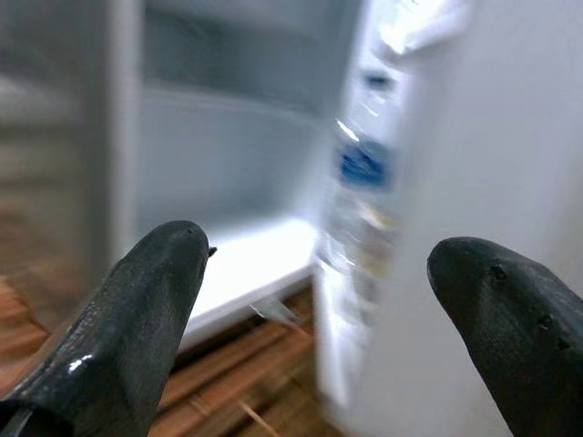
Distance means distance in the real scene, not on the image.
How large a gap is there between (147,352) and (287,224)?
53.6 centimetres

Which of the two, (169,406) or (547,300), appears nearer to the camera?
(547,300)

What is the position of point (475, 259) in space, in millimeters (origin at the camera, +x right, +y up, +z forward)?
(42, -11, 82)

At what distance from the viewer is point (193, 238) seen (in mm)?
91

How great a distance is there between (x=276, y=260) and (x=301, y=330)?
101mm

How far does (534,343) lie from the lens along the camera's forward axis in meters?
0.066

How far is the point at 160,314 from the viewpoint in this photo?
7.1 cm

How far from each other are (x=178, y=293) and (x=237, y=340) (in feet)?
1.141

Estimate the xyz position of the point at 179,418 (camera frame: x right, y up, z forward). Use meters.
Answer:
(-0.095, -0.175, 0.307)

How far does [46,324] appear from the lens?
33.5 centimetres

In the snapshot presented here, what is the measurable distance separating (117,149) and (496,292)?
0.733 feet

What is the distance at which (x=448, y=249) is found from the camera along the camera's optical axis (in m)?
0.094

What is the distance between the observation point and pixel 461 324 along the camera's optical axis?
0.293 ft

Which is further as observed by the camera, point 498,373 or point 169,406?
point 169,406

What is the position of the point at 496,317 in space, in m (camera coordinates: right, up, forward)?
(0.042, -0.022, 0.075)

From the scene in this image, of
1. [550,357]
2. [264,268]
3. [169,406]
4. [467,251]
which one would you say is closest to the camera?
[550,357]

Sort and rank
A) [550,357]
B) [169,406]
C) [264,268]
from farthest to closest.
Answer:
[264,268]
[169,406]
[550,357]

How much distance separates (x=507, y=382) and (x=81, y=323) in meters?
0.080

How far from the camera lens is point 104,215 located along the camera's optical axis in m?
0.245

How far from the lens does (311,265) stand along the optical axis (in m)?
0.499

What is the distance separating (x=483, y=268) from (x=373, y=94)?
0.296 meters

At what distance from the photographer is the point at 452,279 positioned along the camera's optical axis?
0.301ft

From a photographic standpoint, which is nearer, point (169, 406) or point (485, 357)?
point (485, 357)
